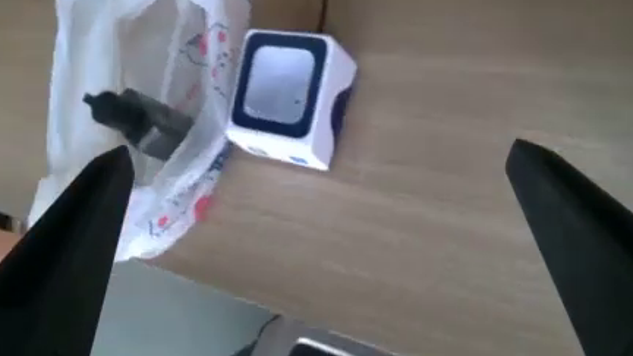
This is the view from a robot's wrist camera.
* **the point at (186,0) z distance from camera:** 554 mm
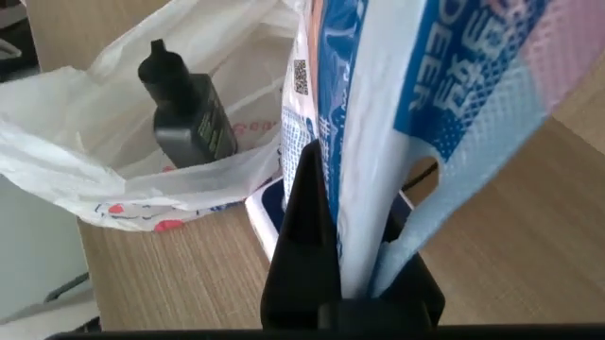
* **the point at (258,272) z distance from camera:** 263 mm
